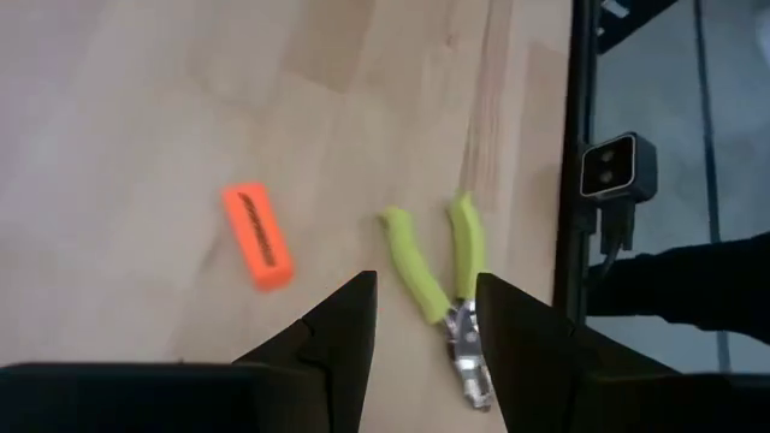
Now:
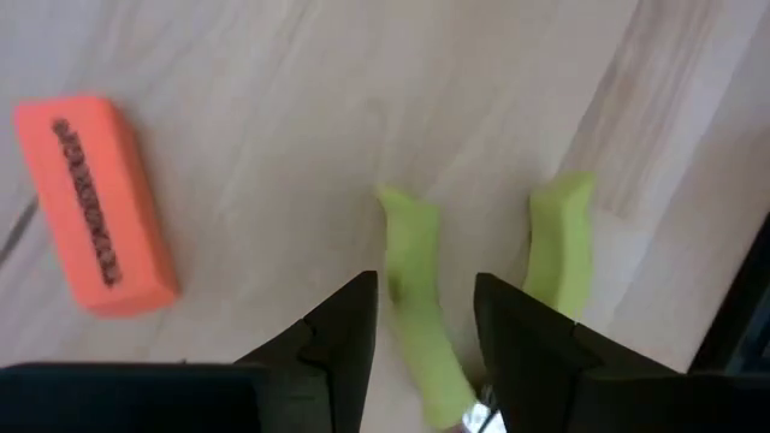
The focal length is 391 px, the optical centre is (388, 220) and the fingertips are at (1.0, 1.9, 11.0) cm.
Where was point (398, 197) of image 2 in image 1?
[393, 209]
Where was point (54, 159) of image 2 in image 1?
[241, 209]
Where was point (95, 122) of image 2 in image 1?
[257, 193]
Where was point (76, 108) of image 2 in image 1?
[248, 188]
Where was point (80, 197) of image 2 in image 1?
[252, 226]
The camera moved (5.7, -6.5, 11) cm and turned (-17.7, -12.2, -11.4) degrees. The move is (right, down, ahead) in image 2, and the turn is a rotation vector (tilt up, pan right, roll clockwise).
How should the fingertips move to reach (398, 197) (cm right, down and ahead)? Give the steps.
Match in image 1: (393, 209)
Lens distortion: small
Corrected for the turn = (393, 209) rotated by (17.7, 12.2, 11.4) degrees = (496, 91)
Shift in y = 91 - 197 = -106 px
Pixels from centre = 91 - 220 = -129 px
Depth = (focal length * move down - pixels from centre * move ahead) / shift = (391 * (-6.5) - (-129) * 11) / (-106) = (-2541.5 - (-1419)) / (-106) = -1122.5 / (-106) = 10.6 cm
Right of the camera = (x - centre x) * depth / focal length = (398 - 388) * 10.6 / 391 = 0.3 cm
Down from the camera = (y - centre y) * depth / focal length = (197 - 220) * 10.6 / 391 = -0.6 cm
Offset = (right, down, depth) - fingertips = (0.3, -0.6, 10.6) - (1.0, 1.9, 11.0) = (-0.7, -2.5, -0.4) cm
Between the fingers? no
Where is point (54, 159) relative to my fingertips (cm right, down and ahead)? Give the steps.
Match in image 1: (241, 209)
Lens distortion: small
Corrected for the turn = (241, 209) rotated by (17.7, 12.2, 11.4) degrees = (341, 66)
Shift in x = 341 - 54 = 287 px
Pixels from centre = 341 - 388 = -47 px
Depth = (focal length * move right - pixels from centre * move ahead) / shift = (391 * 5.7 - (-47) * 11) / 287 = (2228.7 - (-517)) / 287 = 2745.7 / 287 = 9.6 cm
Right of the camera = (x - centre x) * depth / focal length = (54 - 388) * 9.6 / 391 = -8.2 cm
Down from the camera = (y - centre y) * depth / focal length = (159 - 220) * 9.6 / 391 = -1.5 cm
Offset = (right, down, depth) - fingertips = (-8.2, -1.5, 9.6) - (1.0, 1.9, 11.0) = (-9.2, -3.4, -1.4) cm
Between the fingers? no
